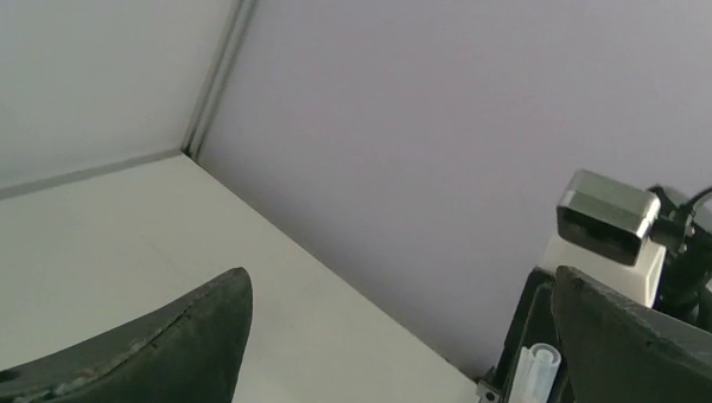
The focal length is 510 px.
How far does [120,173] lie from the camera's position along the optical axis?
2.930ft

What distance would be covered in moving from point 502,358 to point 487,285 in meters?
0.611

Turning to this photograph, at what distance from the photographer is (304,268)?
90.3cm

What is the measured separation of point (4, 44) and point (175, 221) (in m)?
0.326

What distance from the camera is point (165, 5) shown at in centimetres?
79.5

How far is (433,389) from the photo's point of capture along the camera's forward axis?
0.806 metres

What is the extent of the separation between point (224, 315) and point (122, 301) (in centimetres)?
63.1

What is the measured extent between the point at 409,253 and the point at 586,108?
0.386 metres

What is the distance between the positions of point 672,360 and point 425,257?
0.837 meters

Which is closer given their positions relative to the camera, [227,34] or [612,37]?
[612,37]

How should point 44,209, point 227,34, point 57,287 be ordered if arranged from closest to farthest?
1. point 57,287
2. point 44,209
3. point 227,34

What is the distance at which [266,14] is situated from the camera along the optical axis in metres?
0.925

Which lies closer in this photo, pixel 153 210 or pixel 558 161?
pixel 558 161

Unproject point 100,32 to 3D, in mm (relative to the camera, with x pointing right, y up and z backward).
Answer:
(-345, 230, -735)

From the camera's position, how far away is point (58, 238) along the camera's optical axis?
72.8 centimetres

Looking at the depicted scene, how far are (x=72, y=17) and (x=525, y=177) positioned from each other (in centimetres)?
66.3

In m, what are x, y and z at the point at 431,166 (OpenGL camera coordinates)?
(0.129, 0.059, -0.858)

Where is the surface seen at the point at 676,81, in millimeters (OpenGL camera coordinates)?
(440, 166, -660)

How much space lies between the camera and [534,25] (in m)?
0.728

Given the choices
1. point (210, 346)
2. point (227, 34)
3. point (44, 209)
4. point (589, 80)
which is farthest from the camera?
point (227, 34)

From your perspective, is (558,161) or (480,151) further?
(480,151)

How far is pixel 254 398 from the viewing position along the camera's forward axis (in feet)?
2.145

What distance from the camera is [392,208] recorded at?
2.988 feet
